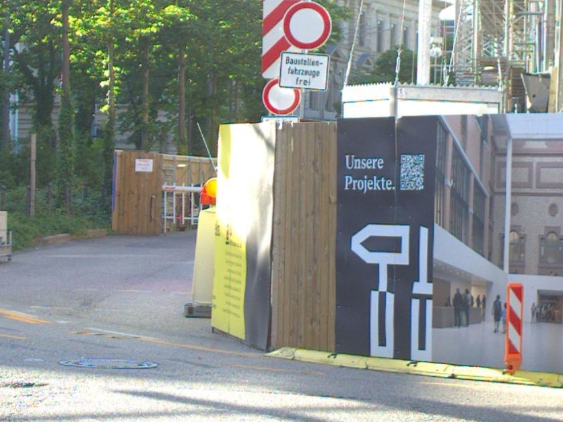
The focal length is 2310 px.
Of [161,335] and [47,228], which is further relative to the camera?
[47,228]

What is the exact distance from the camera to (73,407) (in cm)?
1493

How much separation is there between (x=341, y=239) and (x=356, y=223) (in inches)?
8.7

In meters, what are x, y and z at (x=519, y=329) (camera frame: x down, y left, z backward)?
(0.91, -1.83, -17.81)

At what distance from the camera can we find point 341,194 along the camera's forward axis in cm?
1955

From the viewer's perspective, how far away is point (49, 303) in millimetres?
25022

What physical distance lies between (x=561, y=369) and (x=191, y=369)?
2809mm

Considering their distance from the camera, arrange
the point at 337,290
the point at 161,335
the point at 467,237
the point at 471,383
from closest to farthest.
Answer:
the point at 471,383
the point at 467,237
the point at 337,290
the point at 161,335

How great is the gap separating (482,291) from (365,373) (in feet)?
3.97

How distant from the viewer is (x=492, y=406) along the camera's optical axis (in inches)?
599

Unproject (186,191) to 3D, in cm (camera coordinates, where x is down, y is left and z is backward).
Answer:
(-48, 232, -5614)

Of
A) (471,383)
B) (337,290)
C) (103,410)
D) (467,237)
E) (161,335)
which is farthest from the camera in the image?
(161,335)

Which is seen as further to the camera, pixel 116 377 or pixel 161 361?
pixel 161 361

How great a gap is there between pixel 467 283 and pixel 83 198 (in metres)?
36.8

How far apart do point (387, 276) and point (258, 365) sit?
1446mm

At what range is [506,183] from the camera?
17953 millimetres

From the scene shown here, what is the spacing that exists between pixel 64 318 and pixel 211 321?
1.48 m

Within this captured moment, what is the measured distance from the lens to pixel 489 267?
1808cm

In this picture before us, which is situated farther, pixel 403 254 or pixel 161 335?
pixel 161 335

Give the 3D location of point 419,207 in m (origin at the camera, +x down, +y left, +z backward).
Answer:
(-0.03, -1.12, -18.70)

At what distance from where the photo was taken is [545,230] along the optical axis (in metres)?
17.7

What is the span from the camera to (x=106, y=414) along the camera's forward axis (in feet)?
47.6

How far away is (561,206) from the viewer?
17623 mm
